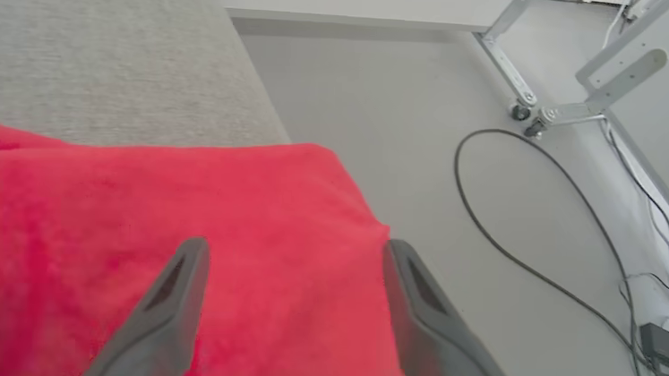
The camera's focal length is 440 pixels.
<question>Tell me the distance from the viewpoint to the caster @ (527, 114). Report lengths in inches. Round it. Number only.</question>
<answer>30</answer>
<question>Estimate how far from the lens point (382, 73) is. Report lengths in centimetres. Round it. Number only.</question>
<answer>71</answer>
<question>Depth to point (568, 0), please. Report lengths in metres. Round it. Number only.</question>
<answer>1.10</answer>
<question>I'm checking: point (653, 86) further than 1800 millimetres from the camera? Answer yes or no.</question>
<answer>no</answer>
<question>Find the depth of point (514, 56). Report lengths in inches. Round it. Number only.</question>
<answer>34</answer>
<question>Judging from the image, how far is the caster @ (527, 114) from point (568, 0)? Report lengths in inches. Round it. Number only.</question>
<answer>21</answer>
